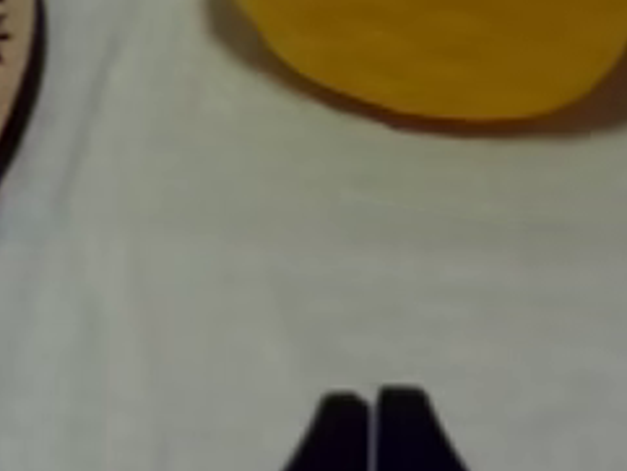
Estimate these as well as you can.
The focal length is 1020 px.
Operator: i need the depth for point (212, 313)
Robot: Somewhere near 30.8 cm.
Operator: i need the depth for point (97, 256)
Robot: Somewhere near 32.5 cm.
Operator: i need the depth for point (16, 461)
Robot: Somewhere near 28.4 cm.
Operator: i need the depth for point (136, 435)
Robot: Somewhere near 28.6 cm.
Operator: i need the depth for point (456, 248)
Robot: Somewhere near 31.3 cm.
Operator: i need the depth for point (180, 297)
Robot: Somewhere near 31.2 cm.
